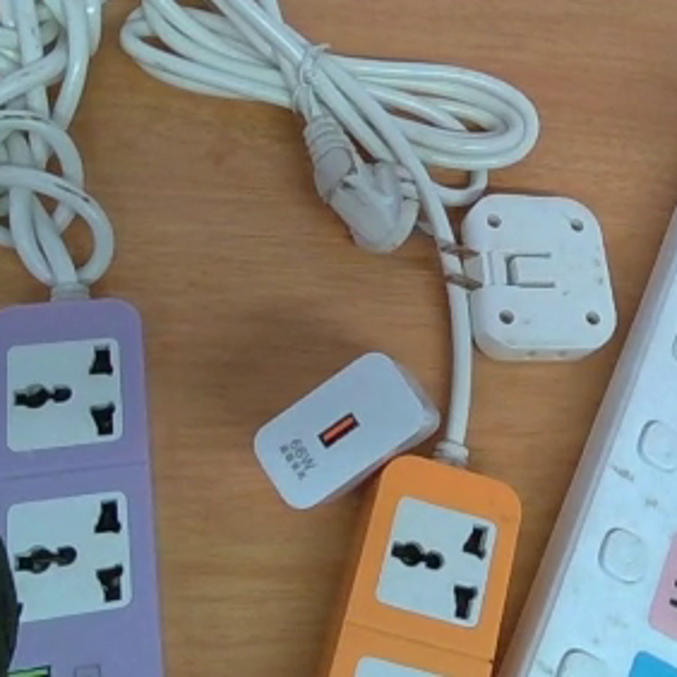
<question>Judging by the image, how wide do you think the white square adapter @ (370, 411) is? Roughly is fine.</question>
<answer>About 0.03 meters across.</answer>
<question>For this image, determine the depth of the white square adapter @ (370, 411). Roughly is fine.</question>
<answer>Close to 0.28 meters.</answer>
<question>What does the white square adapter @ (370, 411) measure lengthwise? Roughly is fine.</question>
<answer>It measures roughly 0.05 meters.</answer>
